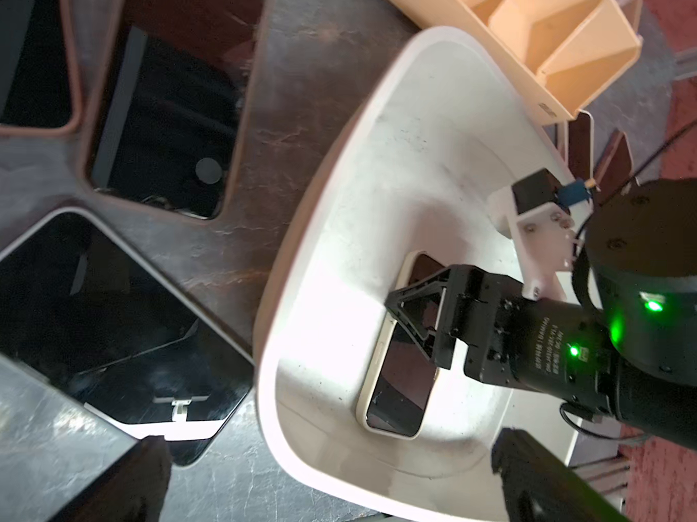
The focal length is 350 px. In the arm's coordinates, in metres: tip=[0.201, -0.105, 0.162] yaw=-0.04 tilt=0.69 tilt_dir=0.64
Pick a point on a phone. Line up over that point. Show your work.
Phone: at (69, 308)
Going straight down, the gripper lands at: (207, 326)
Offset right in the image ~ -0.070 m
Offset up in the image ~ 0.018 m
Image right, in the arm's axes = (cos(yaw), sin(yaw)) = (cos(-0.04), sin(-0.04)) = (0.999, -0.040)
Image up, in the arm's axes = (-sin(yaw), cos(yaw)) = (0.040, 0.999)
Move = offset right * image right + offset up * image up = -0.070 * (0.999, -0.040) + 0.018 * (0.040, 0.999) = (-0.069, 0.021) m
New position = tip + move = (0.201, -0.105) + (-0.069, 0.021) = (0.132, -0.084) m
Length of the move = sqrt((-0.069)**2 + 0.021**2) = 0.072 m
Already lined up (within 0.02 m)? 0.072 >= 0.02, so no
